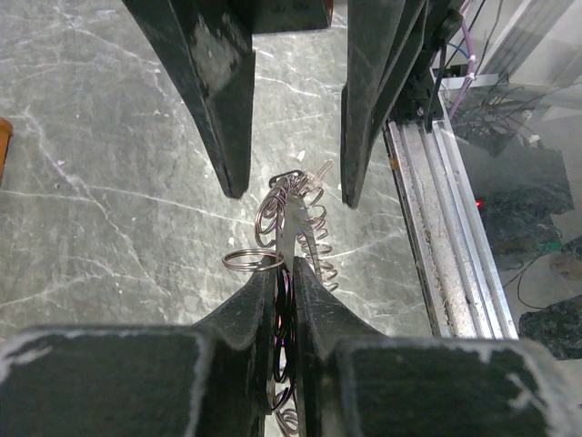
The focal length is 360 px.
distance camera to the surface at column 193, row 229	18 inches.
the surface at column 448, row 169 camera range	19 inches.
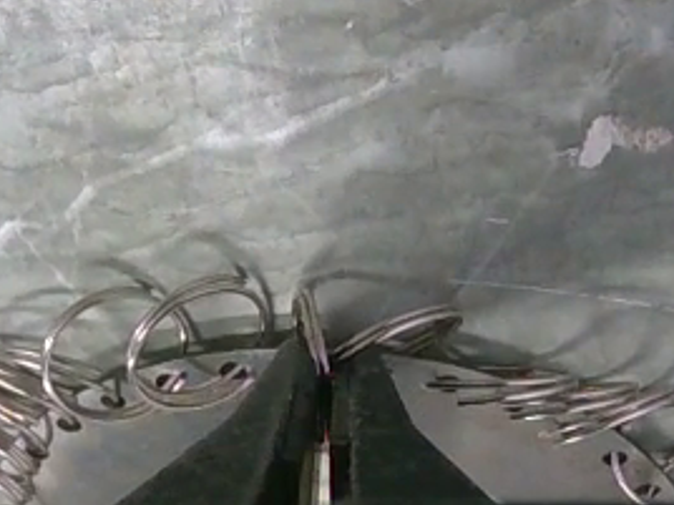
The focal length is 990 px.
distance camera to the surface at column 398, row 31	5 inches.
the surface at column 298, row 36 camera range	5 inches.
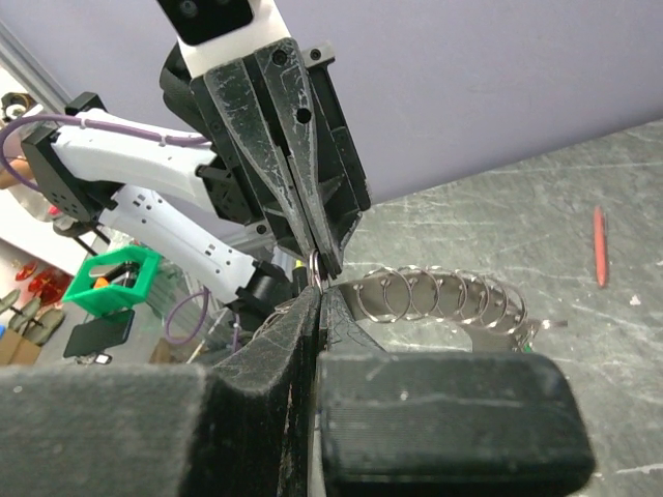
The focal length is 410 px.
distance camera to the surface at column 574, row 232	23 inches.
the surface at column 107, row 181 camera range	18 inches.
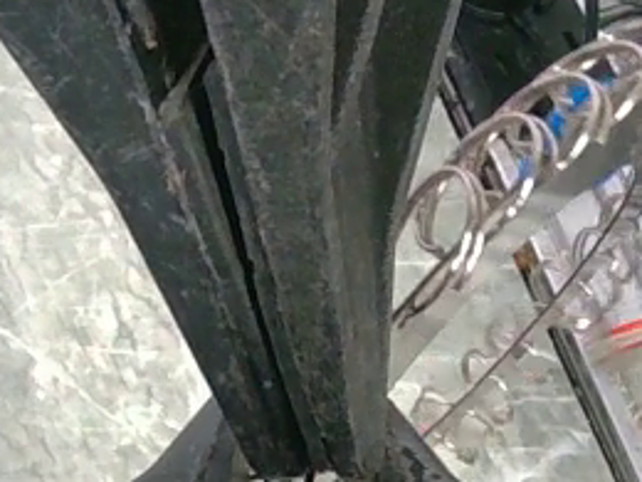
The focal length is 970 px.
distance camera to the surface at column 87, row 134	3 inches.
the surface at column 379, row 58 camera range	5 inches.
